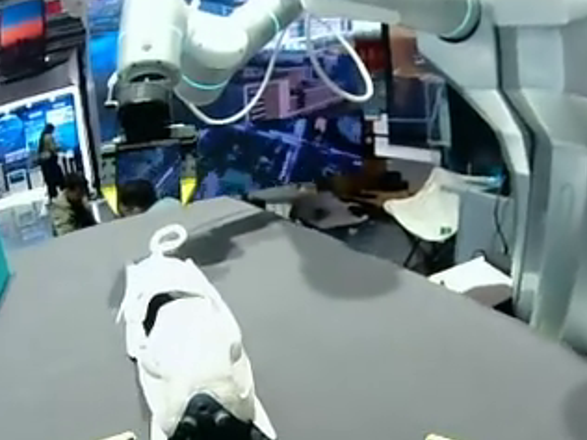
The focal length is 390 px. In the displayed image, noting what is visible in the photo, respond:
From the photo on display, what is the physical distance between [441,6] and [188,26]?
1.289 ft

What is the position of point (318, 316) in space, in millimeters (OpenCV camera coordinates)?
(29, 110, 440)

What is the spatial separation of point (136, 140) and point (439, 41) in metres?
0.558

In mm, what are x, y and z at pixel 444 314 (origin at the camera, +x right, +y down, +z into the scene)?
(176, 104, 422)

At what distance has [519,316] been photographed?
2.408 ft

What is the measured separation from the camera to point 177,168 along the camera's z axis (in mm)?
507

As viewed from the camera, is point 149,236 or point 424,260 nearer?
point 149,236

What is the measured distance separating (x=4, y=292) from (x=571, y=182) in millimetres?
1025

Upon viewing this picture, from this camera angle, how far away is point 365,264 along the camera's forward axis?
58.1 cm

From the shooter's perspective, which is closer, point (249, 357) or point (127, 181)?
point (249, 357)

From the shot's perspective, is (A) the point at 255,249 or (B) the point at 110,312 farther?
(A) the point at 255,249

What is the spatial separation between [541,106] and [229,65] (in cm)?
48.7

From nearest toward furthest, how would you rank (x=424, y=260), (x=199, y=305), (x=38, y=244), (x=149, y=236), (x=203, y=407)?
(x=203, y=407) → (x=199, y=305) → (x=149, y=236) → (x=38, y=244) → (x=424, y=260)

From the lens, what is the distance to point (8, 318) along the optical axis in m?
0.483

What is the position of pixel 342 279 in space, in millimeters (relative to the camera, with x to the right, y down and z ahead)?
(68, 81, 535)

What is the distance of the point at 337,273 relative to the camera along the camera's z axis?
1.831 ft

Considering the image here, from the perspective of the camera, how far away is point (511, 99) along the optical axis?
1.936ft

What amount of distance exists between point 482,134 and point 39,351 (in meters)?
1.559

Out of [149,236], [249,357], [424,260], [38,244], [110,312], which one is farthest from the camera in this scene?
[424,260]

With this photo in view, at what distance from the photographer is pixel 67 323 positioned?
0.460 meters

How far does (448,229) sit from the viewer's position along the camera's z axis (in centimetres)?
211.2

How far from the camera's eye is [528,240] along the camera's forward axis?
70.7cm
